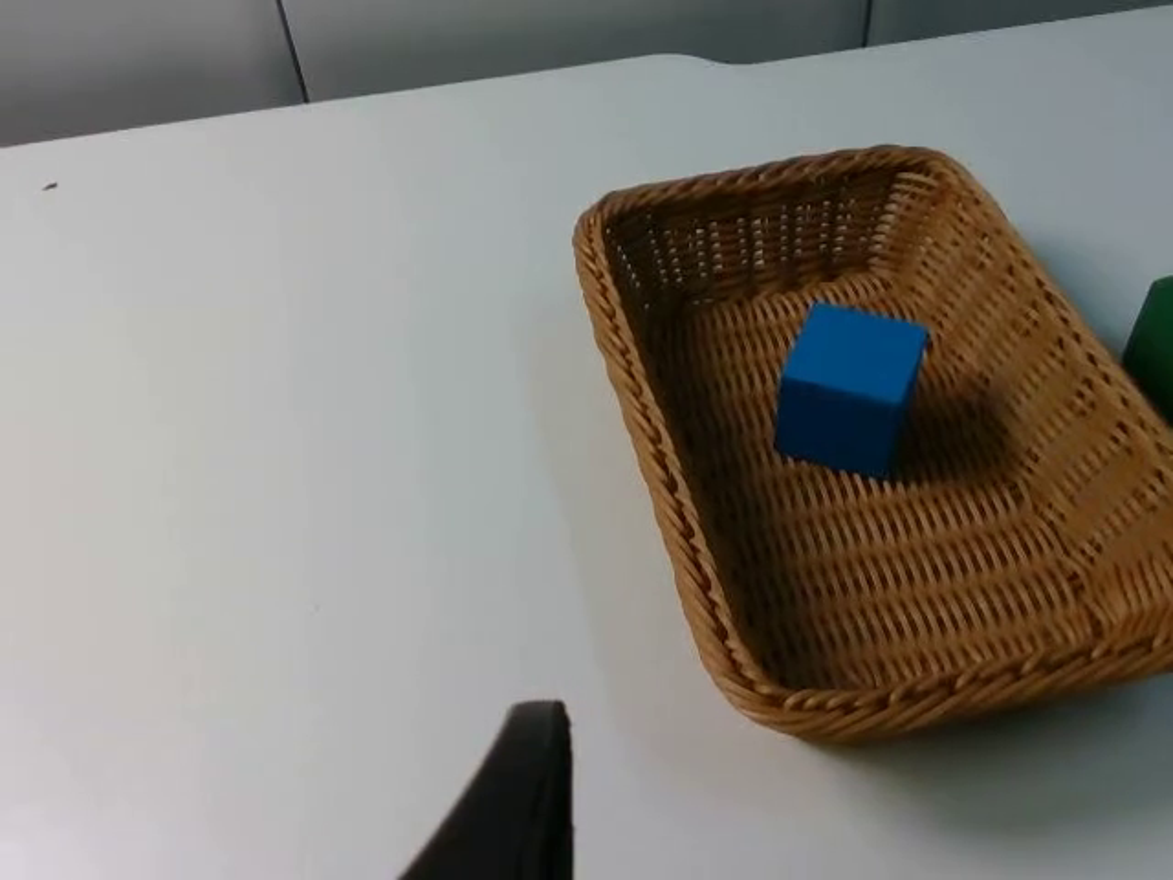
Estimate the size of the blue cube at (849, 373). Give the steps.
True span ≈ 7.0 cm
Edges: (824, 465), (867, 311)
Span in pixels = √((867 − 824)² + (465 − 311)²) = 160 px
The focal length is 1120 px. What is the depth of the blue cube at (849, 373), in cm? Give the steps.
Depth = focal length × true span / span in pixels = 1120 × 7.0 / 160 = 49.0 cm
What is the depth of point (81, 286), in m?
0.652
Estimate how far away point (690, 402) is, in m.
0.545
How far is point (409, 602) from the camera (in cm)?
49.0
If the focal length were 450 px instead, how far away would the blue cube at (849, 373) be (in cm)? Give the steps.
Depth = focal length × true span / span in pixels = 450 × 7.0 / 160 = 19.7 cm
